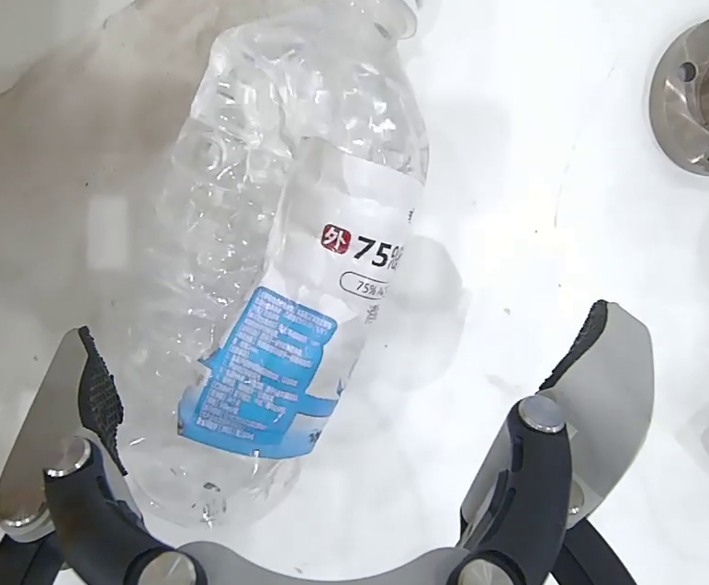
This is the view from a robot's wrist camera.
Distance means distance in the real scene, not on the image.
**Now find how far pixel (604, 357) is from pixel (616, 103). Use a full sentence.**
The actual distance between pixel (616, 103) and pixel (604, 357) is close to 11.6 cm.

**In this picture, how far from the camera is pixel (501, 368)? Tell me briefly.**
The image puts pixel (501, 368) at a depth of 18.2 cm.

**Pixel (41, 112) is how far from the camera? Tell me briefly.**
The distance from the camera to pixel (41, 112) is 15.5 cm.

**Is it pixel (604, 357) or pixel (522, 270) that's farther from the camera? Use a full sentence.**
Of pixel (604, 357) and pixel (522, 270), the one farther from the camera is pixel (522, 270).

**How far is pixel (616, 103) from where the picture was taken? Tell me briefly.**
Pixel (616, 103) sits 16.2 cm from the camera.

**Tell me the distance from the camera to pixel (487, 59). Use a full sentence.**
From where the picture was taken, pixel (487, 59) is about 15.7 cm away.

